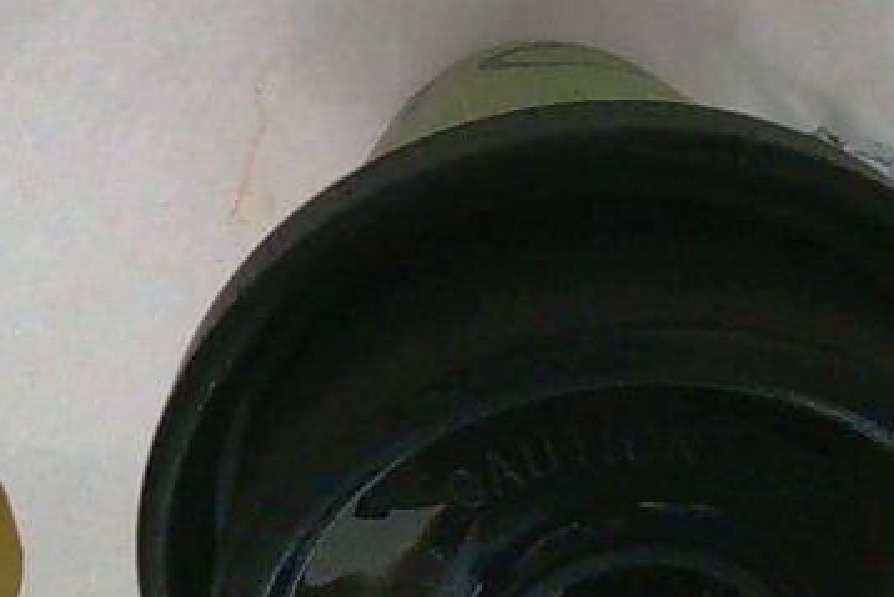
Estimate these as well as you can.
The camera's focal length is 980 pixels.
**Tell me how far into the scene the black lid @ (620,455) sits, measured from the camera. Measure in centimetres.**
7.6

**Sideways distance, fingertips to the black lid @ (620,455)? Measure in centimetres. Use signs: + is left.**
-0.9

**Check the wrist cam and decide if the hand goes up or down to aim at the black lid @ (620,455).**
up

